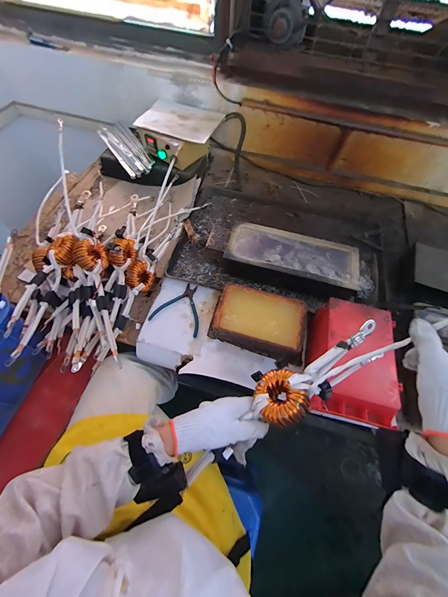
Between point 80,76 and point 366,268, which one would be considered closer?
point 366,268

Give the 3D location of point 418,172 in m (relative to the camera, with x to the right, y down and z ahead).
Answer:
(0.684, -0.444, 0.886)

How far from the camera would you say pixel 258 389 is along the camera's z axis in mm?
389

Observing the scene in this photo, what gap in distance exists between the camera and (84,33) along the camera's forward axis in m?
0.86

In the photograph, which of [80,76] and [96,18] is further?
[80,76]

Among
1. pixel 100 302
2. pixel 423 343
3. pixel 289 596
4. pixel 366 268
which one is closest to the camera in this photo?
pixel 423 343

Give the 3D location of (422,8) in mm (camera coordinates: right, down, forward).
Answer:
(617, -899, 783)

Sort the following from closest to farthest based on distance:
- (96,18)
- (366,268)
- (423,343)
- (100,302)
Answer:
1. (423,343)
2. (100,302)
3. (366,268)
4. (96,18)

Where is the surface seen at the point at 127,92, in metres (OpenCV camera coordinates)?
(-0.400, -0.853, 1.042)

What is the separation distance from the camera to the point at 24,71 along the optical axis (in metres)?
1.04

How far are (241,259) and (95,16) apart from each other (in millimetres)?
942

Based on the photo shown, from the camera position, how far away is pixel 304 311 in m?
0.59

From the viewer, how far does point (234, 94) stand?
0.86 meters

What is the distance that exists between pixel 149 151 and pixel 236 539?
1081 mm

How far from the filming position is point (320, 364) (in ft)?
1.26

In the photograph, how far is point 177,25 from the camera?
31.71 inches

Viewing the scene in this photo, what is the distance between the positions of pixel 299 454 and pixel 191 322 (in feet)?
3.69

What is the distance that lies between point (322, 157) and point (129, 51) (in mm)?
770

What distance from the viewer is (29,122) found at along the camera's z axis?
3.538 feet

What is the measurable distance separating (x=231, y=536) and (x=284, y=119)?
1103mm

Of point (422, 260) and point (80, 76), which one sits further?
point (80, 76)

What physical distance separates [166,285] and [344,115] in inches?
30.88

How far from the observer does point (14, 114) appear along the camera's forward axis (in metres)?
1.08
